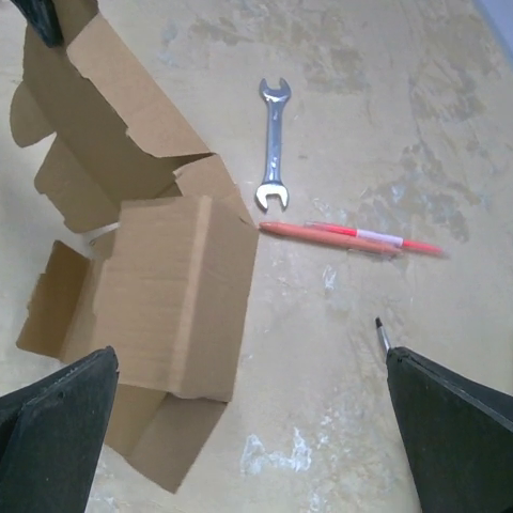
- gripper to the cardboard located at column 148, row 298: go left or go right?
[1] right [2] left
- [2]
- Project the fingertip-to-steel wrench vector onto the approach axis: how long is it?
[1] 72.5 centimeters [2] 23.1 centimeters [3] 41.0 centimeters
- [3]
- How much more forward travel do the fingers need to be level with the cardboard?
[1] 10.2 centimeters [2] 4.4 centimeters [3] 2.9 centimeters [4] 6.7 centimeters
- [2]
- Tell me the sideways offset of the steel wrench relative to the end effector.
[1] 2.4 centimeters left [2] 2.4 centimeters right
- [2]
